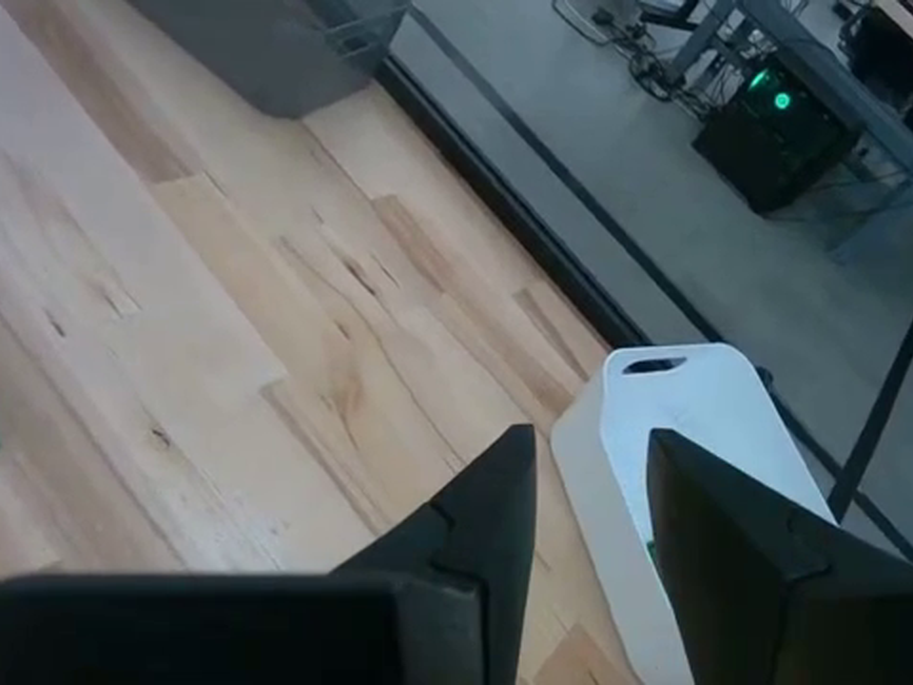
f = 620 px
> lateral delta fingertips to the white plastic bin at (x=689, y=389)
Estimate: 100 mm right.
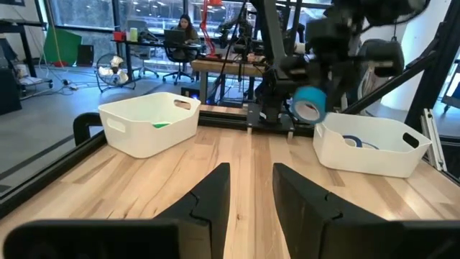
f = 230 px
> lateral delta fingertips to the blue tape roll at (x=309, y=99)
Estimate: 113 mm right.
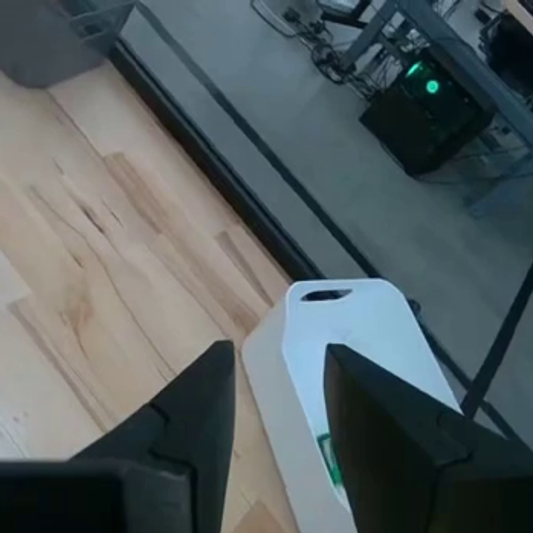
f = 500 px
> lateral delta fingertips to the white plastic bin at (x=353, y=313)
Estimate: 97 mm right.
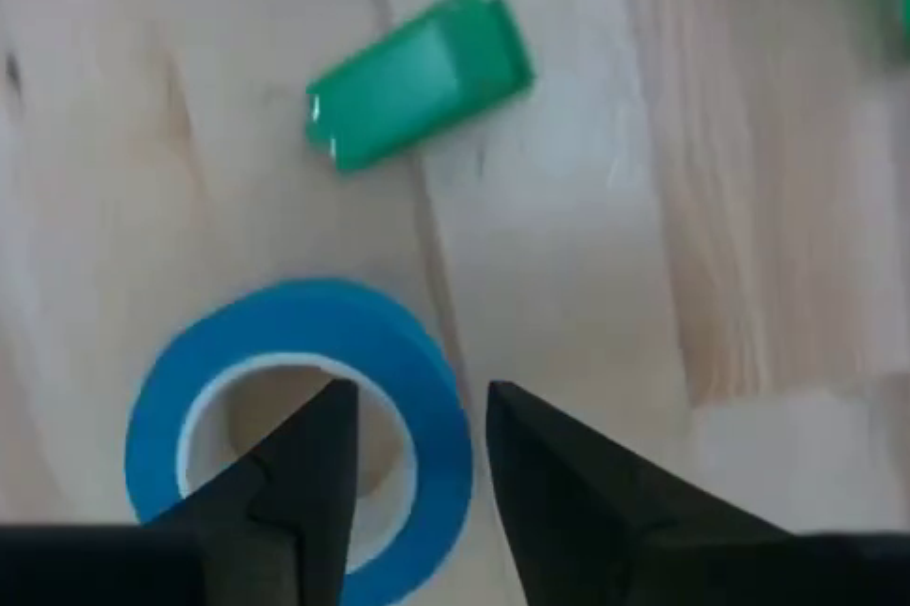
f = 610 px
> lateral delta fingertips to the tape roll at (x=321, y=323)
Estimate: 18 mm left.
